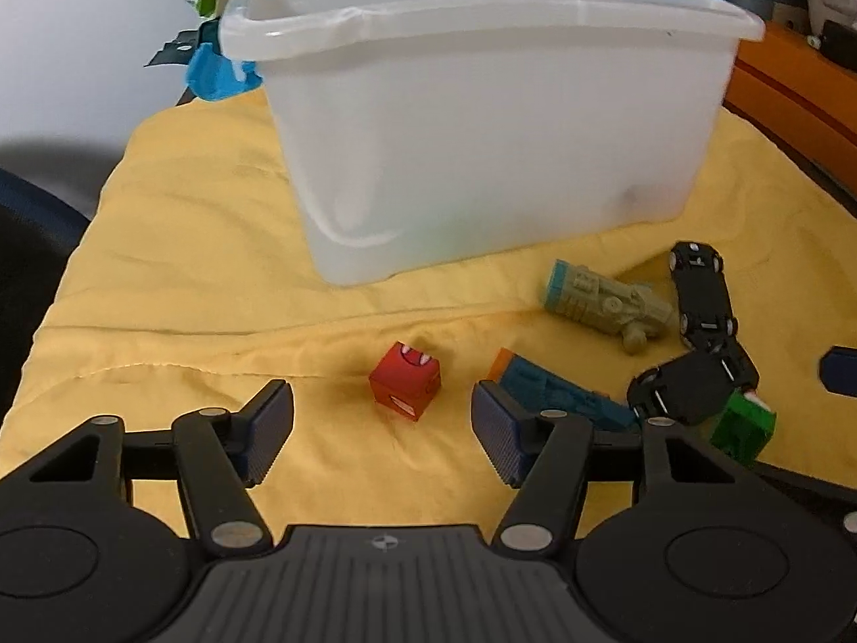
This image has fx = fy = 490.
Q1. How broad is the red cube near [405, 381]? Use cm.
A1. 2.7 cm

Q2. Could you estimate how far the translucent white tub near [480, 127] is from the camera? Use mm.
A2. 204 mm

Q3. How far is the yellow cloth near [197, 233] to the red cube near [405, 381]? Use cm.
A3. 18.3 cm

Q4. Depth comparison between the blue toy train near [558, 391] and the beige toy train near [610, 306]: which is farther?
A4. the beige toy train

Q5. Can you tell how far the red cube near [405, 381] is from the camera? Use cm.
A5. 18.9 cm

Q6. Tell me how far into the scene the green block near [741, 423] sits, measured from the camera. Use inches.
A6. 5.3 in

